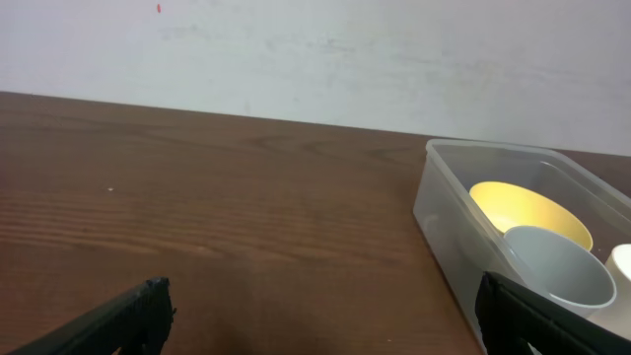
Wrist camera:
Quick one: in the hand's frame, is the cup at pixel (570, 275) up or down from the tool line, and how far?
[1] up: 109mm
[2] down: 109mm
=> [2]
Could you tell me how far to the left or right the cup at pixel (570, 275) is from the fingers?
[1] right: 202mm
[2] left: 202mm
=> [1]
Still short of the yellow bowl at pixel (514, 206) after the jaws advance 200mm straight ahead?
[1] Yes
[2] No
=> [1]
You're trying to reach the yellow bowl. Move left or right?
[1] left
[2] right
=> [2]
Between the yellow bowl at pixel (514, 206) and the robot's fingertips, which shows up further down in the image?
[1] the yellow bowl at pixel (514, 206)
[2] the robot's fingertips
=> [2]
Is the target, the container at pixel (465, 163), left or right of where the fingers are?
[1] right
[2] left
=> [1]
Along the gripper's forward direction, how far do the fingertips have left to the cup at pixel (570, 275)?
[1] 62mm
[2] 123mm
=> [2]
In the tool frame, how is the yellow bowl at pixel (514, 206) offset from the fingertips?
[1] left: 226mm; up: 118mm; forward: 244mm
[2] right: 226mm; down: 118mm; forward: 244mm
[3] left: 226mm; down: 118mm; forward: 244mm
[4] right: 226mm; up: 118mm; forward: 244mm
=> [2]
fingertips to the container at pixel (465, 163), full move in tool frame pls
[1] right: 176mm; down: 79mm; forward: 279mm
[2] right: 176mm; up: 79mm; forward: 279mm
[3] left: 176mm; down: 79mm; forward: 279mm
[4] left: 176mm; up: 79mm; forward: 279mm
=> [1]
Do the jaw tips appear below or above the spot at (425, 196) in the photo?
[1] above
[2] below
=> [2]
